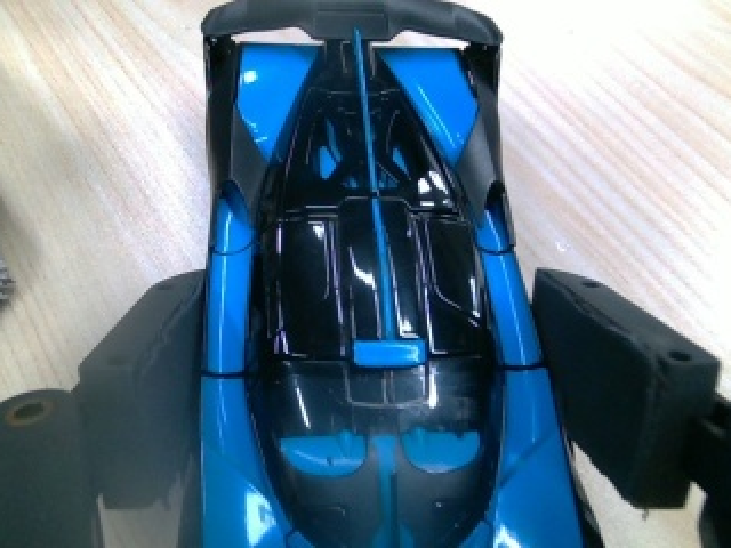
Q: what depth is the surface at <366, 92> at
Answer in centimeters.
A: 9.4 cm
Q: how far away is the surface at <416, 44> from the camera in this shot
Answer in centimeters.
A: 10.5 cm
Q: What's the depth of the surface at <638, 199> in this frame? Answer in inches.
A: 5.8 in
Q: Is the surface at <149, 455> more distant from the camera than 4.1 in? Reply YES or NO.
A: NO
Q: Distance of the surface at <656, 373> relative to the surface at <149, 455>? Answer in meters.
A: 0.066 m
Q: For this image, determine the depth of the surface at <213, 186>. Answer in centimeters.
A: 8.8 cm
